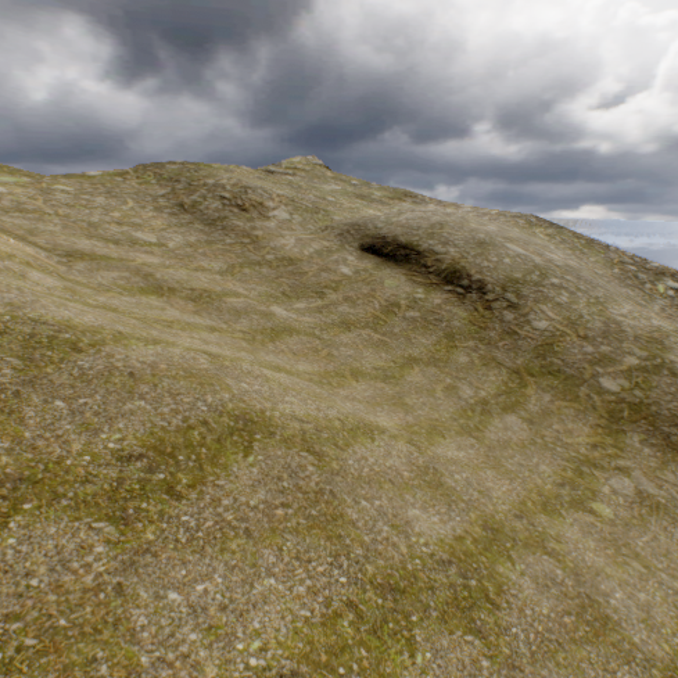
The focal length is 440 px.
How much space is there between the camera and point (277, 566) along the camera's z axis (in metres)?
5.28

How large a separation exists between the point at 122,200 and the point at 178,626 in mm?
26606

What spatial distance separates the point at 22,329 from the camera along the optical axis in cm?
695

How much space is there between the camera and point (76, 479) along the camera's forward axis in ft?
17.1

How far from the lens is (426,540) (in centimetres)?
681

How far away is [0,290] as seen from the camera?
7768 millimetres

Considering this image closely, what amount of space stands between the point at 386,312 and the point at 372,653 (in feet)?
50.3

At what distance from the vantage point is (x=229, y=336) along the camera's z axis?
13189 mm

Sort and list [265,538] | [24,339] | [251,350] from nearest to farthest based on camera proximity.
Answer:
[265,538] → [24,339] → [251,350]

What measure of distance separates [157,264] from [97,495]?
1408 cm

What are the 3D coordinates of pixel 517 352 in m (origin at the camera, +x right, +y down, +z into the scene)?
(6.94, 0.51, 17.38)

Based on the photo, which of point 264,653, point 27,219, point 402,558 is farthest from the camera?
point 27,219

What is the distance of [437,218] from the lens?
90.4 ft

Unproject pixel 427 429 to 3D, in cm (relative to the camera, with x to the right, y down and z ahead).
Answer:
(232, 235, 1178)

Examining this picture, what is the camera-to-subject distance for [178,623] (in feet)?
14.0

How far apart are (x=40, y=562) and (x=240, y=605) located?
6.54 ft

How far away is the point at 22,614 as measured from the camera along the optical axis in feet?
12.6

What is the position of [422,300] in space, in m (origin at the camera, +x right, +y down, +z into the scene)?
(3.81, -1.82, 20.42)

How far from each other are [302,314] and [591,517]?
1135cm

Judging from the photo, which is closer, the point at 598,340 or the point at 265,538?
the point at 265,538

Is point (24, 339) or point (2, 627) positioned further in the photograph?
point (24, 339)

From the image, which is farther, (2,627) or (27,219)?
(27,219)

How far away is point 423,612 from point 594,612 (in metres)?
3.53
